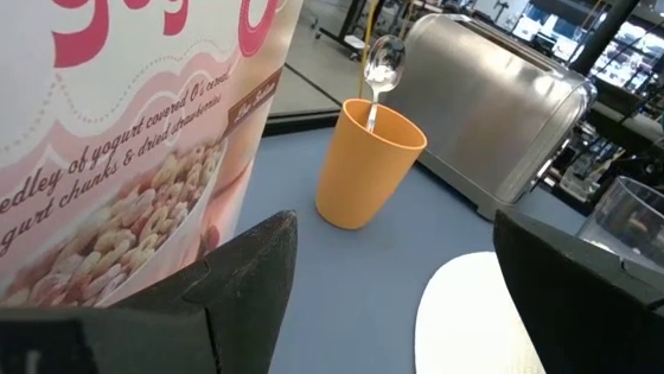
How far back from the lens is the cereal box at (117, 125)?
Answer: 96 millimetres
What is the two-direction offset between the gripper axis and the cereal box at (117, 125)?
Answer: 71 millimetres left / 32 millimetres up
